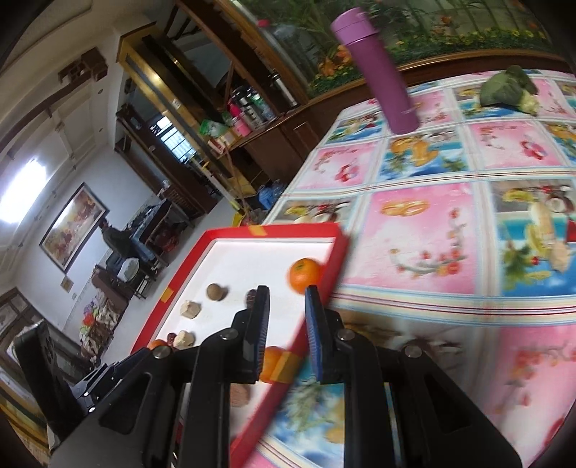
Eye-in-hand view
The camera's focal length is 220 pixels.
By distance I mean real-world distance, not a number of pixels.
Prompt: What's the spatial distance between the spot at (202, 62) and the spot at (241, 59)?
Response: My estimate is 3.671 m.

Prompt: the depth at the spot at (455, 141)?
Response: I'd say 0.214 m.

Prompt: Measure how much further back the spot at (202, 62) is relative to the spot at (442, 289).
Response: By about 3.237 m.

